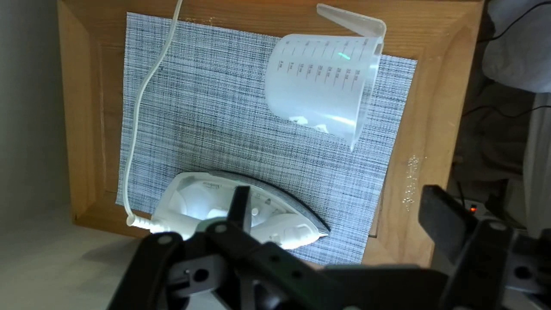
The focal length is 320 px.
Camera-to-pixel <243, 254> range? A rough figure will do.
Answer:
around 9cm
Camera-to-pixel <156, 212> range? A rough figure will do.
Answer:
around 43cm
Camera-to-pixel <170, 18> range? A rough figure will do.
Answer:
around 49cm
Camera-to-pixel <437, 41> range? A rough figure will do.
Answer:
around 42cm
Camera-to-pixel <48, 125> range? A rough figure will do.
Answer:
around 72cm
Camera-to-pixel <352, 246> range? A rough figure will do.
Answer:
around 50cm
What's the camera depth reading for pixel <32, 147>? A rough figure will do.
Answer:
around 70cm
